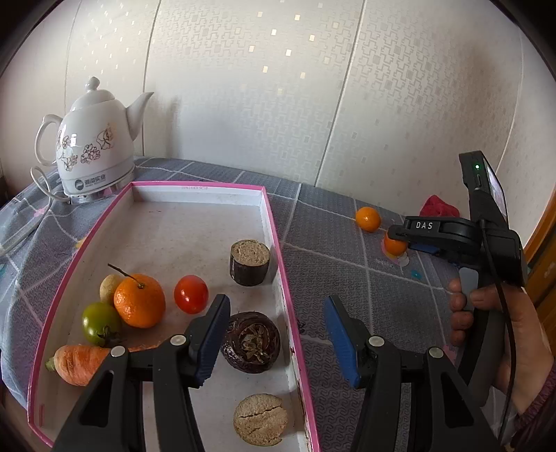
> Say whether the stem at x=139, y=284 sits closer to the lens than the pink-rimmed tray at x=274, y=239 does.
Yes.
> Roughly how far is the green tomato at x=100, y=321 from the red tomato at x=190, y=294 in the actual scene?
Around 7.2 centimetres.
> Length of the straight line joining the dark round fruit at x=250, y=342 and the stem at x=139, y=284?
Around 8.6 centimetres.
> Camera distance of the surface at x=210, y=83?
Around 29.5 centimetres.
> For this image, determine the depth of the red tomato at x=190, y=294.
Around 14.1 centimetres.
